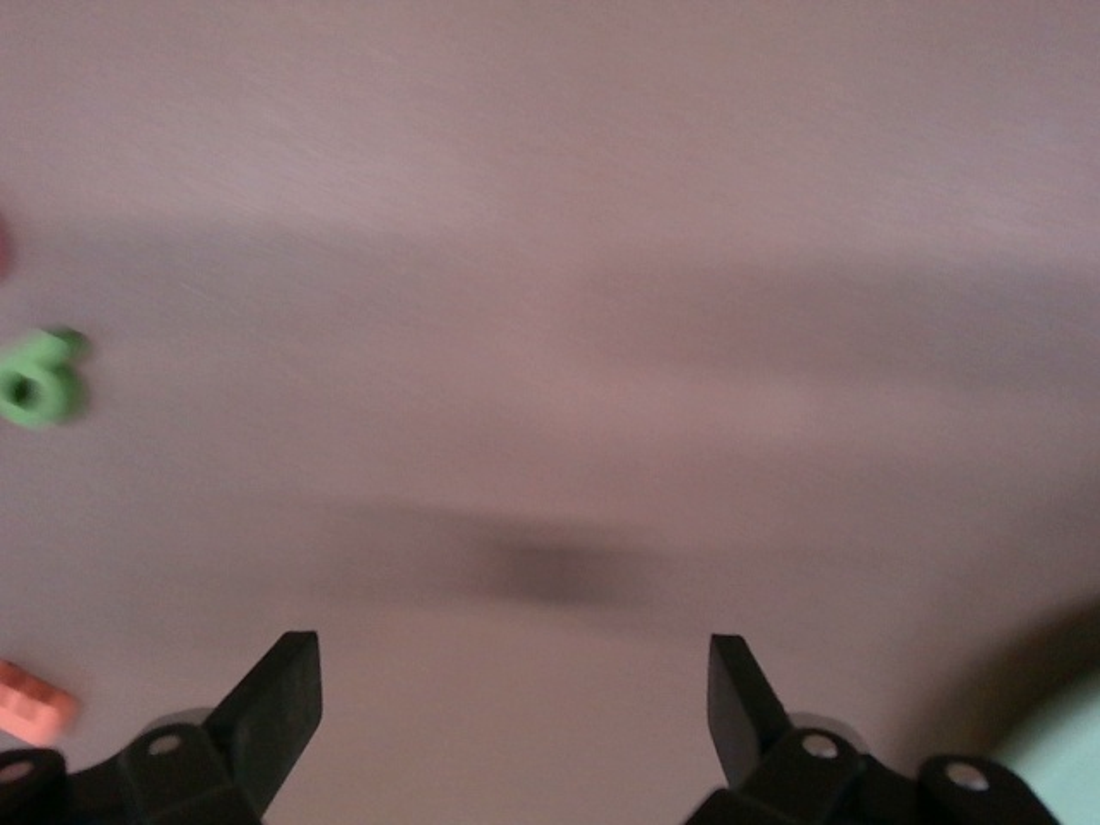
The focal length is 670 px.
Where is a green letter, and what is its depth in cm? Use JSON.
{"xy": [36, 380], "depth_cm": 20.7}
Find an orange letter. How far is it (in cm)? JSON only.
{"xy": [35, 698], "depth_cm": 24.1}
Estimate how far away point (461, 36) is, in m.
0.176
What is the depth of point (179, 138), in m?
0.190
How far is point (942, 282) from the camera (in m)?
0.179
